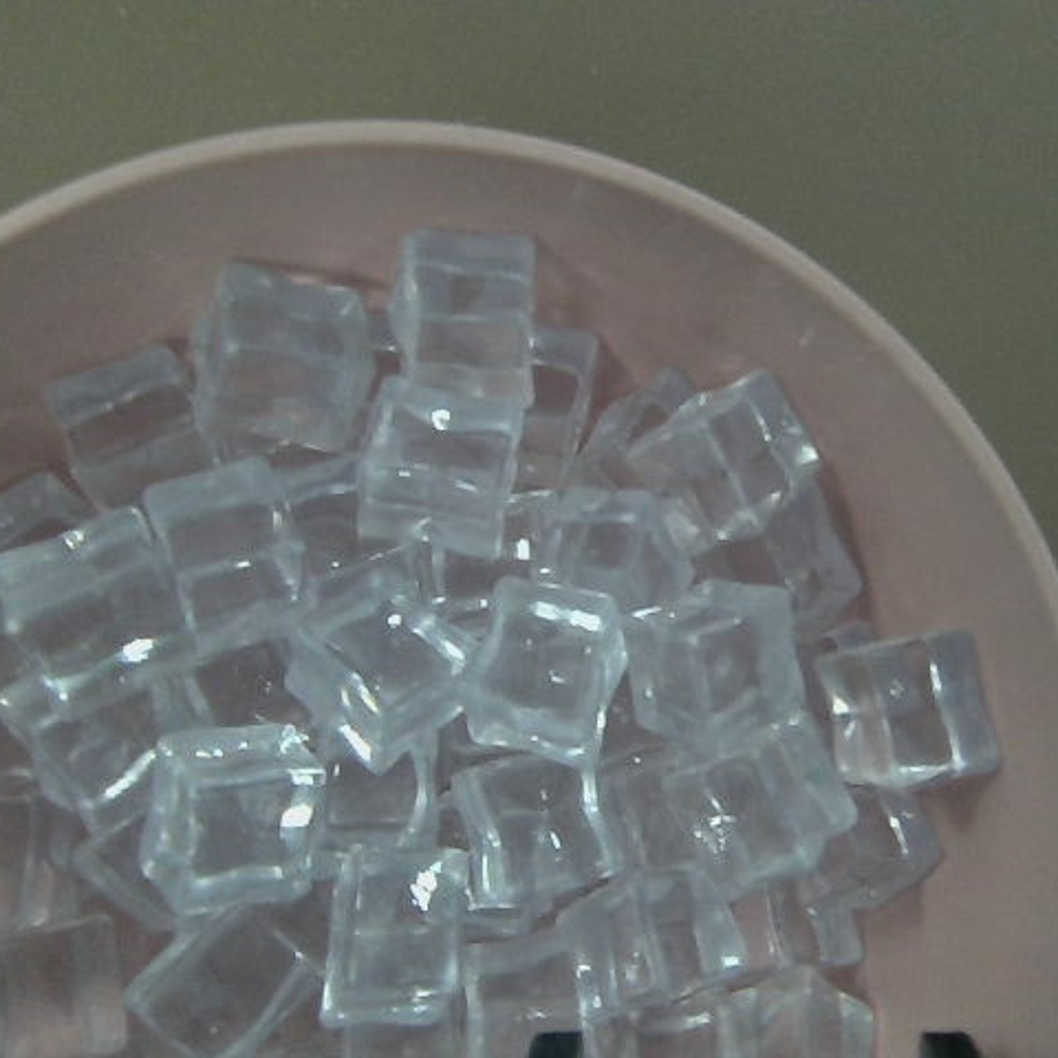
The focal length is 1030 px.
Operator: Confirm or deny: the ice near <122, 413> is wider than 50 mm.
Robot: no
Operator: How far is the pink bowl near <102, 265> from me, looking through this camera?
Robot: 156 mm
